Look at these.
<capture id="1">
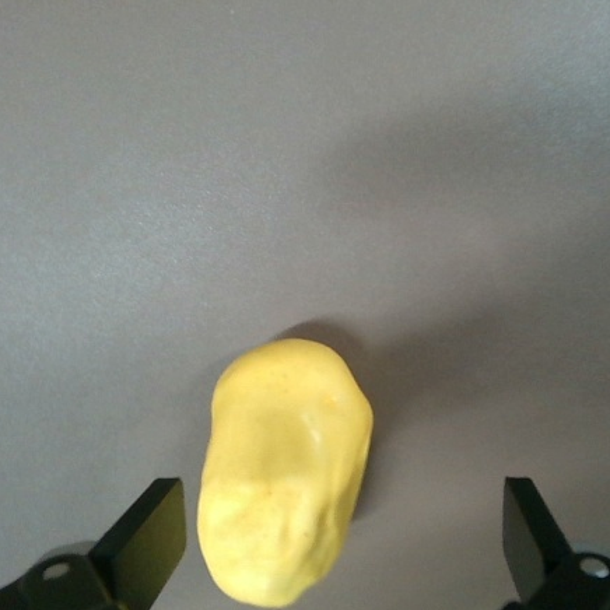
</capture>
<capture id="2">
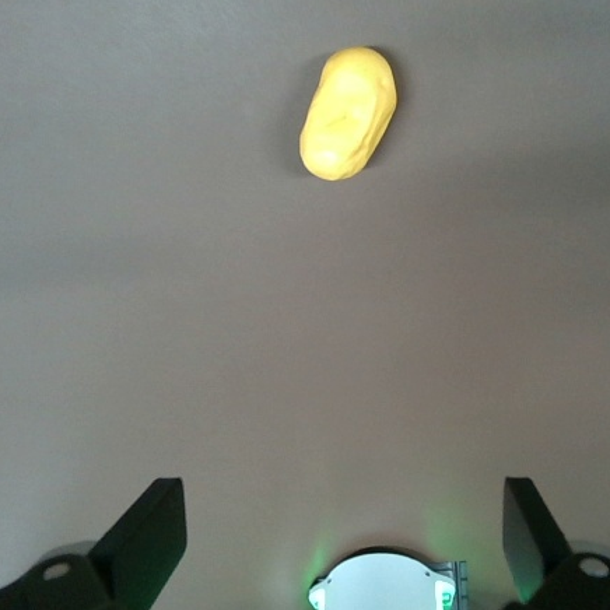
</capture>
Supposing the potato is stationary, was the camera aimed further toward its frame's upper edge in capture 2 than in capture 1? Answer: no
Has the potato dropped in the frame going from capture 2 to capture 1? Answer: yes
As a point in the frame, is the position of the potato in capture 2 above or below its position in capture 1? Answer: above
